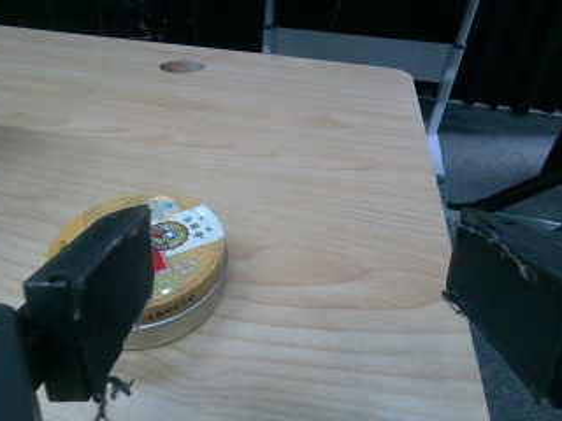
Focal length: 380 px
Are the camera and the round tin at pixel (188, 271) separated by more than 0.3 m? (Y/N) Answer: N
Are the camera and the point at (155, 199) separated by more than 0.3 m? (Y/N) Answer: N
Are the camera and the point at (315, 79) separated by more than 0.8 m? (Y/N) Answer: N
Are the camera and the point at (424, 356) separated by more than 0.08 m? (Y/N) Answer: Y
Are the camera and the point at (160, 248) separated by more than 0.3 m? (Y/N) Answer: N
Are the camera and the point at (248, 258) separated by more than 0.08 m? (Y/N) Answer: Y
